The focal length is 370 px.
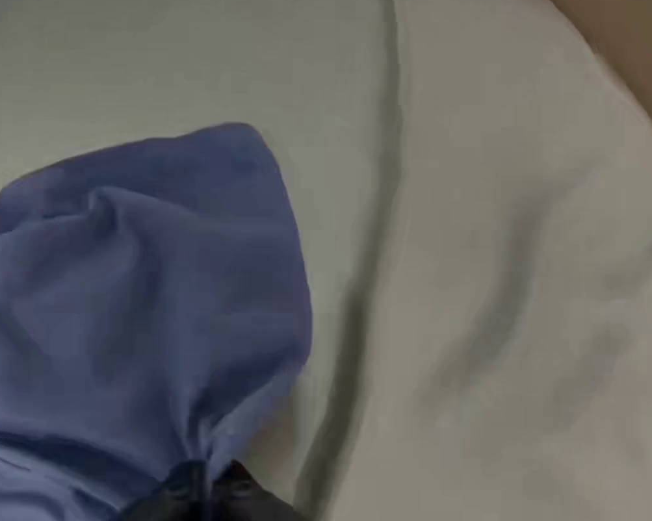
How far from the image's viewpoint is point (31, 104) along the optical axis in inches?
7.68

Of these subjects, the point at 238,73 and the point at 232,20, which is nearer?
the point at 238,73

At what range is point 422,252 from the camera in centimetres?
16.1

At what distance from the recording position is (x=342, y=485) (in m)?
0.114

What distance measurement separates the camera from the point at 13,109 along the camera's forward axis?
0.194 metres

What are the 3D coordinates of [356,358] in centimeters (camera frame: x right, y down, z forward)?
(1.2, 3.6, 13.6)

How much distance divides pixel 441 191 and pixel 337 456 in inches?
5.04

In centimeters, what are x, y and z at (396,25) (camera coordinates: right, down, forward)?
(6.7, -18.1, 25.8)

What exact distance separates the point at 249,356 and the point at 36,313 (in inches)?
4.05

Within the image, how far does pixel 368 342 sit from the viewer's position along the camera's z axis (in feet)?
0.459

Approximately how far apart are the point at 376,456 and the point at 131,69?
0.267 m

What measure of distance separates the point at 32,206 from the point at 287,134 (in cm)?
14.2

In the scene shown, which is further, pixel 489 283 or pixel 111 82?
pixel 111 82

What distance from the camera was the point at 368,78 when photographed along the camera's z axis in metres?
0.216

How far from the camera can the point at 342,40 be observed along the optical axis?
0.237 meters

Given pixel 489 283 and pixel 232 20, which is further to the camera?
pixel 232 20

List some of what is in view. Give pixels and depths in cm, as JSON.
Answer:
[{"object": "shirt", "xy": [58, 352], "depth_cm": 12.6}]

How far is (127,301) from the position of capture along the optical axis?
14.0 cm
